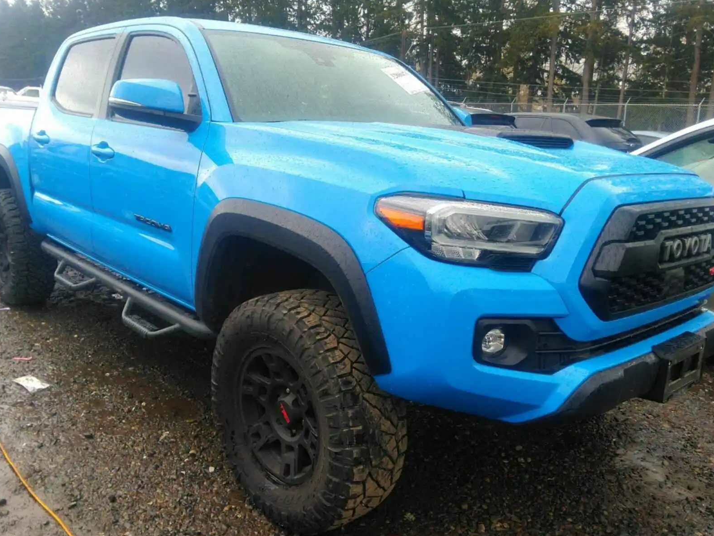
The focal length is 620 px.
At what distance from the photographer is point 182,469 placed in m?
2.65

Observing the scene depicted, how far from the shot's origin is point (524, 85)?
36.1m

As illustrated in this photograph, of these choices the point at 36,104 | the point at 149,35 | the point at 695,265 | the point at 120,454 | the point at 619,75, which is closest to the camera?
the point at 695,265

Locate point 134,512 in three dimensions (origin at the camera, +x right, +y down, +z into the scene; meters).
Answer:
(-0.85, 0.94, 2.34)

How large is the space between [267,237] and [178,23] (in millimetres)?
1505

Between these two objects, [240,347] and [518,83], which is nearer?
[240,347]

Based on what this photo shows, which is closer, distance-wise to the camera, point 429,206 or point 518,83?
point 429,206

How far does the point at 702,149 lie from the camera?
4191 mm

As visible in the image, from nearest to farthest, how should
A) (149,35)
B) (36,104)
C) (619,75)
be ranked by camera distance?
(149,35) → (36,104) → (619,75)

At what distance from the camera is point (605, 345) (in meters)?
2.02

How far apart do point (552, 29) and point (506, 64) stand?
3.11 m

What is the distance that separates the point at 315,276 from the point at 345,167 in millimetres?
640

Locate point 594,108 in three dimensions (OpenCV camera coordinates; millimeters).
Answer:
(9191, -6187, 23910)

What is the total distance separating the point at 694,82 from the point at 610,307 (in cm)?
3342

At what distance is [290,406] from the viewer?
220cm

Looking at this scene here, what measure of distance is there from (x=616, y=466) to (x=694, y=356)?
83 centimetres

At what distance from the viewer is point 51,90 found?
164 inches

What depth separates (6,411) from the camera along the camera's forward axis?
3107mm

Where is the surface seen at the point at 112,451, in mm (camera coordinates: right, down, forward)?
(-1106, 831, 2777)

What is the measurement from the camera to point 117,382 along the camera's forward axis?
353 cm

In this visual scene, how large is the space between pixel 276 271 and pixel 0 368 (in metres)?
2.11

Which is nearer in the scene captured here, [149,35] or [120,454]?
[120,454]

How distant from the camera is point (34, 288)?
4.52 meters
